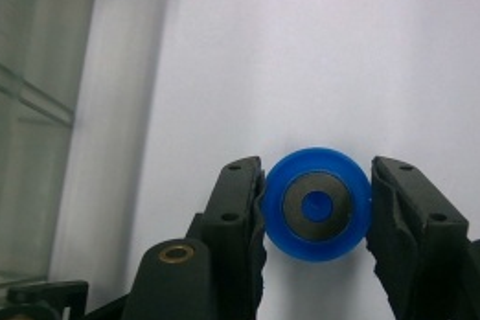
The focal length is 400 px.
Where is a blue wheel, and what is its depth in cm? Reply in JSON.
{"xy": [315, 208], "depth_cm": 9.6}
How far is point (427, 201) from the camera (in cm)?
8.0
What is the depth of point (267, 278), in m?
0.121
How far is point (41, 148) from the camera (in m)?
0.112
